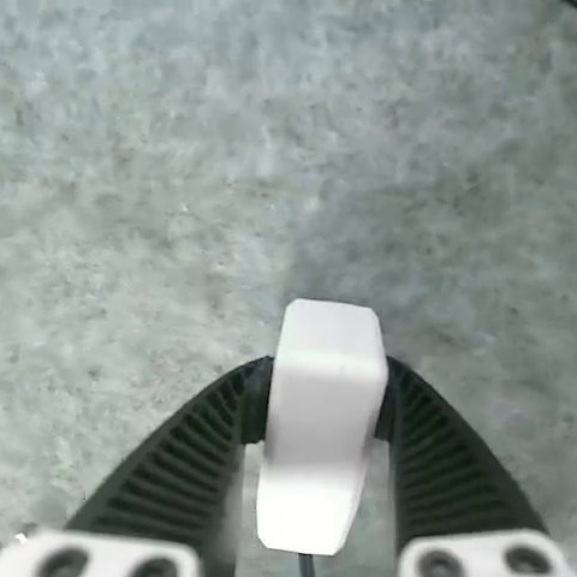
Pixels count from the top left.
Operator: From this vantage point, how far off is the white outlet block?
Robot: 0.113m
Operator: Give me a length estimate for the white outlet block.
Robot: 0.060m
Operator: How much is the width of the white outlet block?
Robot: 0.023m
